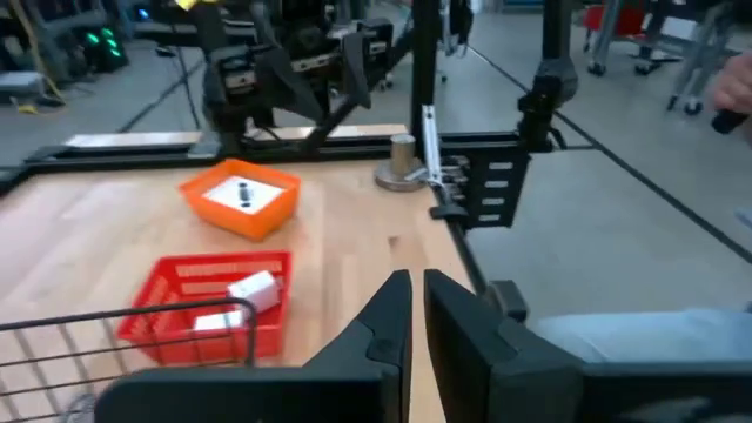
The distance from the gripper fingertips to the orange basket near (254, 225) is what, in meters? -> about 0.441 m
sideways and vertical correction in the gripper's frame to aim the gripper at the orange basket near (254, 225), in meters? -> left by 0.180 m / down by 0.132 m
